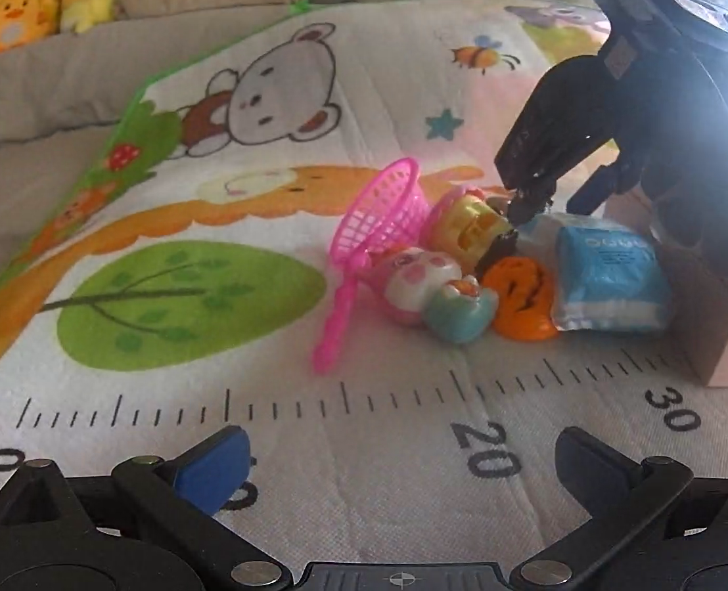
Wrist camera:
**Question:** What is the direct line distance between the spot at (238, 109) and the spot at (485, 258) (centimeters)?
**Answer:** About 51.6cm.

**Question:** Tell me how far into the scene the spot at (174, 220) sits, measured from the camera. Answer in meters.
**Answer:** About 0.361m.

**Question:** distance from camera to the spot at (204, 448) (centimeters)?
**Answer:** About 11.6cm.

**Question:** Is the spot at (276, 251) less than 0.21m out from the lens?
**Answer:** No.

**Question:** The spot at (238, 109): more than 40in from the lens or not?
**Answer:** No.

